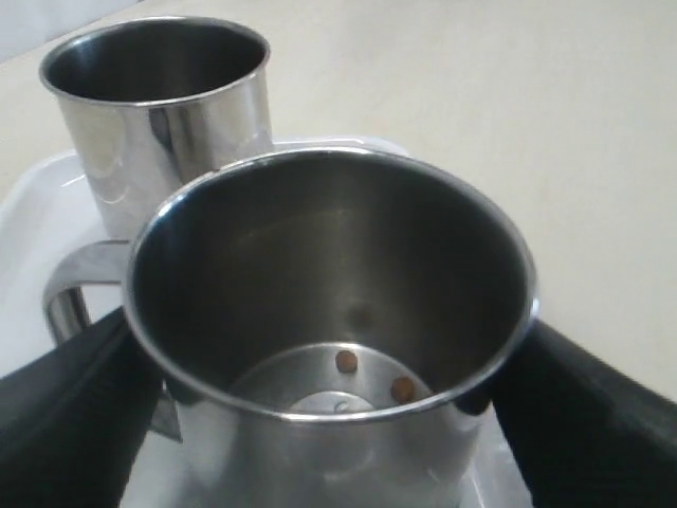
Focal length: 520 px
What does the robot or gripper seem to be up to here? It seems to be gripping or about to grip a metal mug, perhaps to lift it or pour out what's inside.
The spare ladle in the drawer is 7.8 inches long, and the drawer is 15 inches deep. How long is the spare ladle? The spare ladle is 7.8 inches long.
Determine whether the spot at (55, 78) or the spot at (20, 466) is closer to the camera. The spot at (20, 466)
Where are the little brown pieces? They are at the bottom of the nearer metal mug.
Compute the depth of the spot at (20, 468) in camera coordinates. 6.7 cm
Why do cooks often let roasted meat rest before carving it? Resting helps the meat hold on to more of its juices when it is cut.
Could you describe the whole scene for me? Two shiny metal cups stand on a white tray on a pale surface, with the nearer one between two dark gripper fingers. The nearer one has a handle on its left and two small brown pieces at the bottom.
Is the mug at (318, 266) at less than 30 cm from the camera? Yes
